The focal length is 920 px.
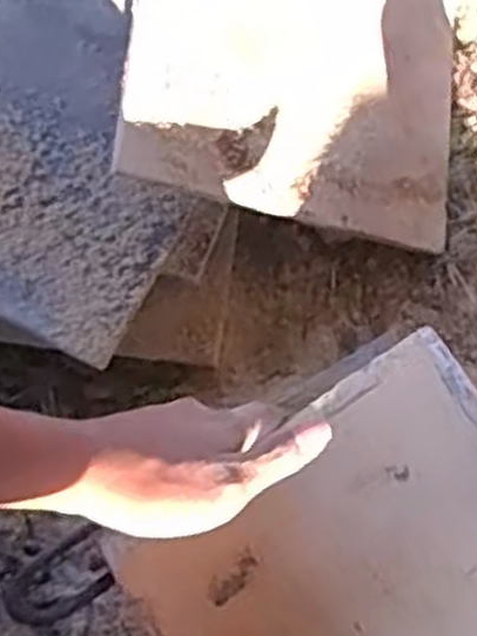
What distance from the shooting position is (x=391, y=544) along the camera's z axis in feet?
1.694

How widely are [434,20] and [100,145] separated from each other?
0.901ft

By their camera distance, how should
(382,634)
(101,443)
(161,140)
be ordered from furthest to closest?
(161,140) → (382,634) → (101,443)

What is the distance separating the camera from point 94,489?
1.366 ft

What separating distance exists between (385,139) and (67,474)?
14.39 inches

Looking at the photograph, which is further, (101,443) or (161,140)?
(161,140)

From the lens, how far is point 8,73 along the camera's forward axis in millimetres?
633

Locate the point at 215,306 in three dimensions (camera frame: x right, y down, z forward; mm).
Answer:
(-16, -8, 644)

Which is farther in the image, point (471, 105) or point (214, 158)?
point (471, 105)

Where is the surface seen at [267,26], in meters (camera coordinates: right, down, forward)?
(0.020, -0.200, 0.624)

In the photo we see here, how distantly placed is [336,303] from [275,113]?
151mm

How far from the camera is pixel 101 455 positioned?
420mm

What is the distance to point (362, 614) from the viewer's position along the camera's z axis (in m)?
0.510

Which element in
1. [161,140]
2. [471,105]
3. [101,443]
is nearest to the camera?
[101,443]

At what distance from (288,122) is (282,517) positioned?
26.5cm

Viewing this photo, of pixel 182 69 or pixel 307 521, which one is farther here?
pixel 182 69

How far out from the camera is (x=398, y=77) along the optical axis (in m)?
0.667

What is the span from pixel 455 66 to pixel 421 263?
0.163 metres

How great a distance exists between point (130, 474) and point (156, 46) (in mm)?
297

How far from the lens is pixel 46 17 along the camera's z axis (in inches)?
25.18

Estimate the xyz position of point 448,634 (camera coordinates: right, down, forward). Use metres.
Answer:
(0.115, 0.173, 0.505)

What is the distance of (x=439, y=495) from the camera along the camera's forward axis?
20.41 inches

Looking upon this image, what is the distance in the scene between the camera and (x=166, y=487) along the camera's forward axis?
16.78 inches
